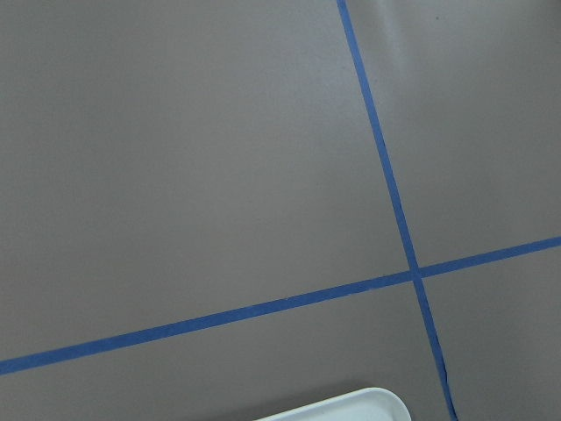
Prompt: What's the depth to the spot at (256, 278)?
Options: 0.509 metres | 0.362 metres
Response: 0.362 metres

Prompt: Say which is more distant from the camera: the spot at (340, 162) or the spot at (25, 377).
Options: the spot at (340, 162) | the spot at (25, 377)
Response: the spot at (340, 162)

Prompt: What depth does the camera see the spot at (198, 214) at?
Options: 0.176 metres | 0.364 metres
Response: 0.364 metres

Prompt: How far back from the lens is the spot at (468, 406)?
Options: 0.199 metres | 0.717 metres | 1.362 metres | 0.378 metres
Response: 0.378 metres

Prompt: depth from camera for the spot at (380, 191)
Options: 0.409 metres | 0.103 metres | 0.205 metres
Response: 0.409 metres

Prompt: How far back from the lens is the spot at (3, 85)?
Options: 0.352 metres | 0.771 metres
Response: 0.352 metres

Prompt: Report the point-to-point distance between the spot at (3, 85) and the spot at (340, 162).
Options: 0.312 metres | 0.207 metres
Response: 0.312 metres

